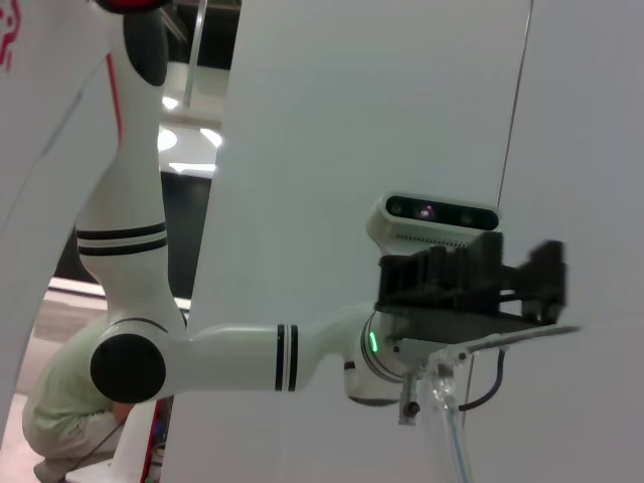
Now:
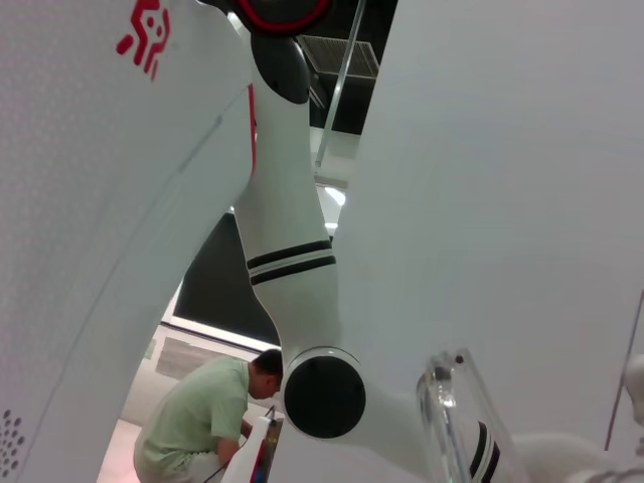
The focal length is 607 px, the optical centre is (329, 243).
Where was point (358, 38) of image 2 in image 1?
out of view
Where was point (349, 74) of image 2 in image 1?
[210, 5]
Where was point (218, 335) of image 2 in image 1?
[100, 292]
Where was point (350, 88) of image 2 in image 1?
[213, 19]
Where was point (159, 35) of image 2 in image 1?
[10, 25]
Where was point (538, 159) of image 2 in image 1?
[401, 100]
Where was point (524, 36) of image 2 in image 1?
out of view
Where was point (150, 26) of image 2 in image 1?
[1, 18]
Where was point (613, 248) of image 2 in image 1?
[471, 179]
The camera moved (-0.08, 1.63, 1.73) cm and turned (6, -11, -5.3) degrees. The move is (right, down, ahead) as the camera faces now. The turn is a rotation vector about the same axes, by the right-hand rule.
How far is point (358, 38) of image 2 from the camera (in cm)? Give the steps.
Same point in image 1: out of view, so can't triangulate
Depth by eye ≈ 341.4 cm
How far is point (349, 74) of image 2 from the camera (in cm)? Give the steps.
Same point in image 1: (210, 5)
Lens distortion: small
Without the rotation = (210, 5) rotated by (-6, 11, 5.3) degrees = (348, 75)
Parallax in x = 348 - 349 = -1 px, too small to triangulate
Depth by eye ≈ 390.6 cm
